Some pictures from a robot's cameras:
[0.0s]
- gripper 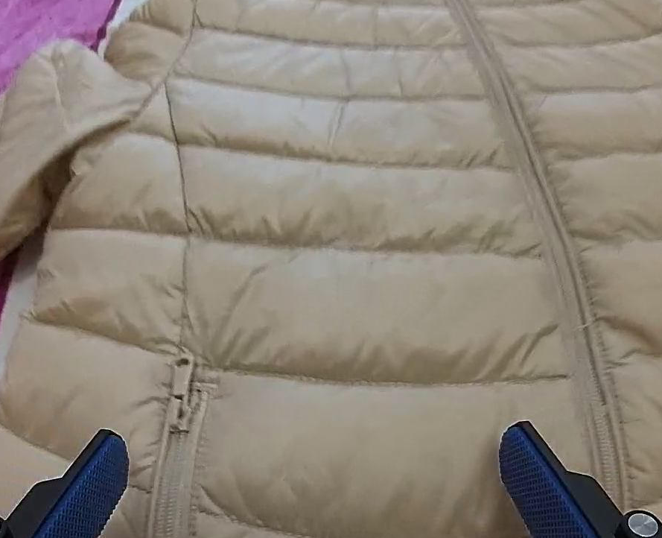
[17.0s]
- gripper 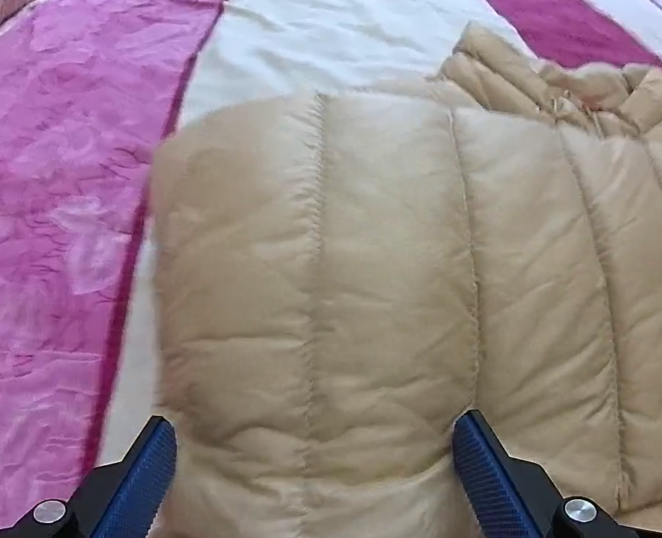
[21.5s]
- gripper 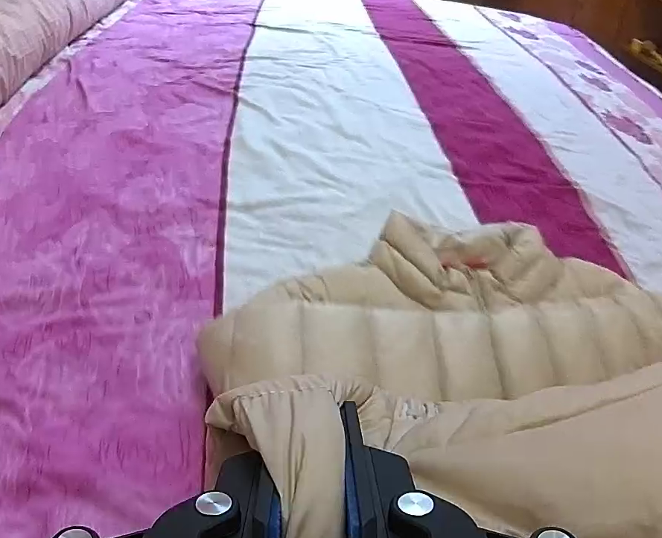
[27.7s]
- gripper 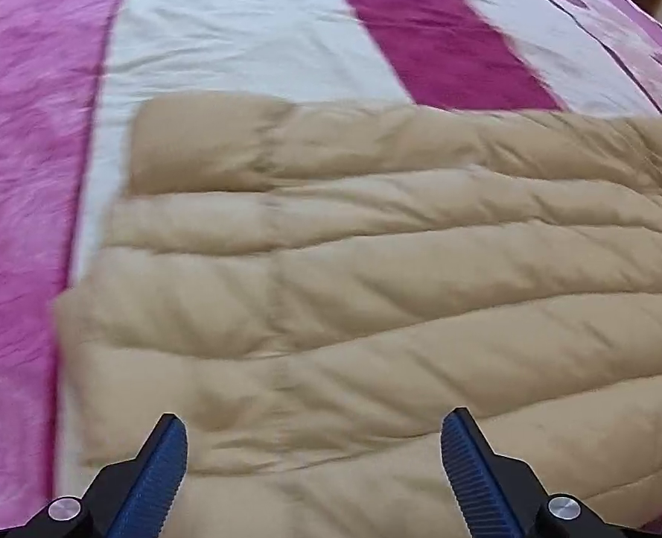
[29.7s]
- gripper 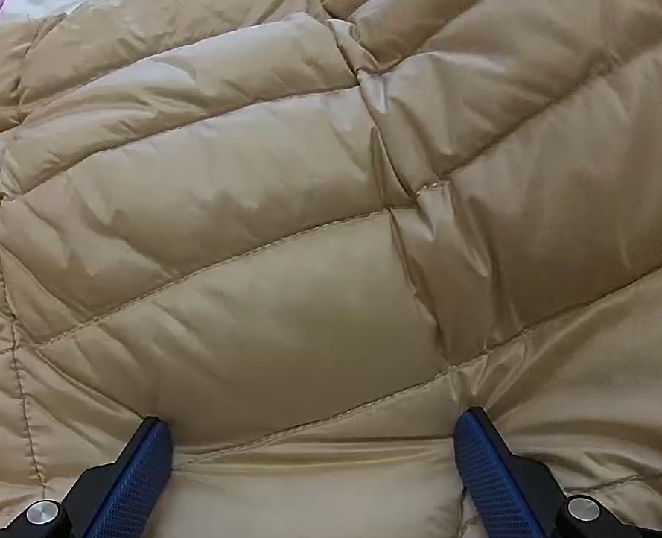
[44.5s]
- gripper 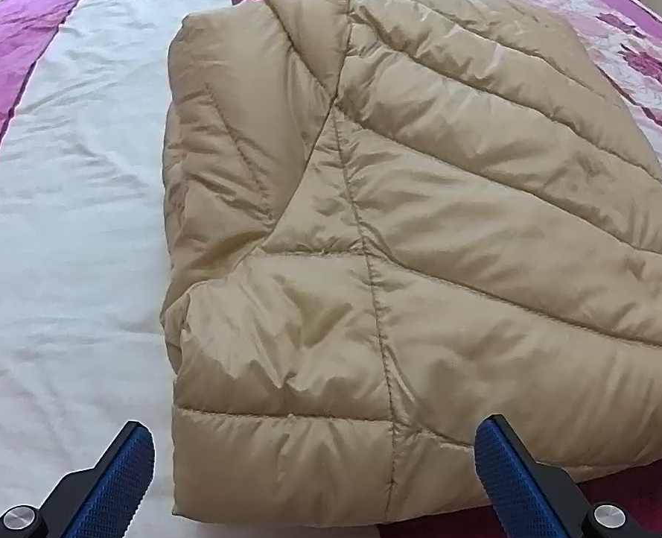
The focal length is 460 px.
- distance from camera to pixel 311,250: 144mm.
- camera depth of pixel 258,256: 141mm.
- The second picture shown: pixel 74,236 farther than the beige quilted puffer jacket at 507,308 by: 90mm.
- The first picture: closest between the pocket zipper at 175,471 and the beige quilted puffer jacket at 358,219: The pocket zipper.
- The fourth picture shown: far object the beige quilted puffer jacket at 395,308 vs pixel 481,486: The beige quilted puffer jacket at 395,308.
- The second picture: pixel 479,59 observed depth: 237mm.
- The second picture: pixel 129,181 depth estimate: 235mm.
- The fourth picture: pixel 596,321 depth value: 180mm.
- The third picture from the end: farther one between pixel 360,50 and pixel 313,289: Pixel 360,50.
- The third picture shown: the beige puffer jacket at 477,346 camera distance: 317mm.
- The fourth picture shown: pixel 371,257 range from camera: 192mm.
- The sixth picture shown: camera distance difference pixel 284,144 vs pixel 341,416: 32mm.
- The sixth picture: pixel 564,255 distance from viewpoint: 144mm.
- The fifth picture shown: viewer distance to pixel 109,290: 109mm.
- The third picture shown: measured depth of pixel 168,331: 366mm.
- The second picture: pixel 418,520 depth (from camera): 100mm.
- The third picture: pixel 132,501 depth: 258mm.
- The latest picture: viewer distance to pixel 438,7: 196mm.
